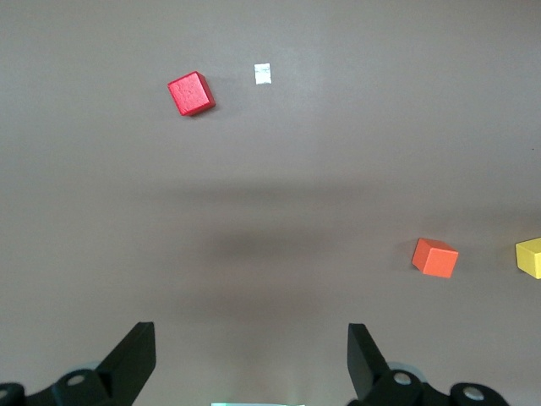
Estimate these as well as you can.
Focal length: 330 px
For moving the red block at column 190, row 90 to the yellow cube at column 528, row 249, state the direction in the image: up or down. down
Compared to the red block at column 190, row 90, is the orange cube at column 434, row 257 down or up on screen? down
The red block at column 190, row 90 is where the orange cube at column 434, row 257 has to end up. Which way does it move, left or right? left
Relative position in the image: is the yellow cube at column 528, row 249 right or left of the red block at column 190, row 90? right
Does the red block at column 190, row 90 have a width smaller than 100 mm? yes
